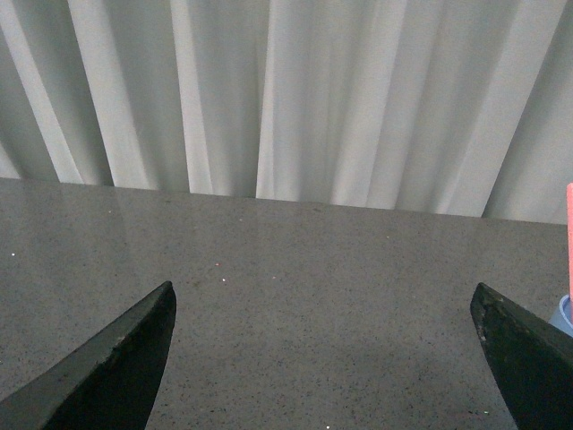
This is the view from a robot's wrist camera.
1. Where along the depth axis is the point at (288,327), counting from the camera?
The distance from the camera to the point at (288,327) is 0.422 m.
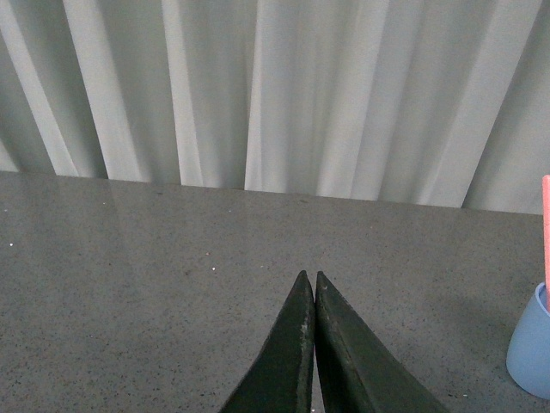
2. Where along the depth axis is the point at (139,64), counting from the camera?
The distance from the camera to the point at (139,64) is 0.576 m.
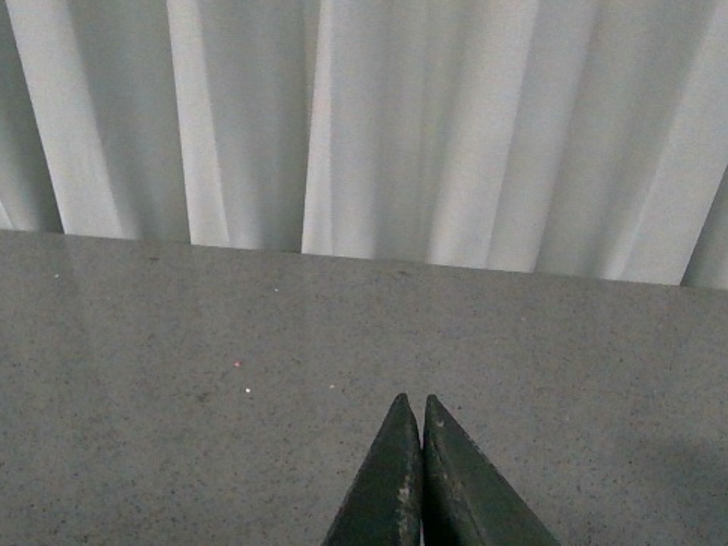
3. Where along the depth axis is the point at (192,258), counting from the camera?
The distance from the camera to the point at (192,258) is 0.683 m.
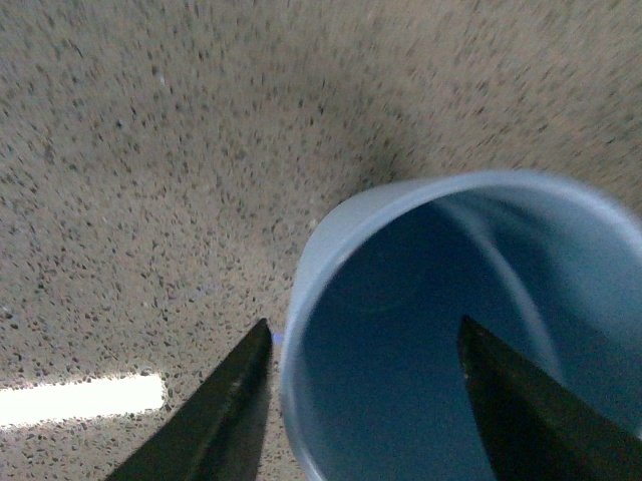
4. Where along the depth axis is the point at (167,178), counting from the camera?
The distance from the camera to the point at (167,178) is 0.162 m.
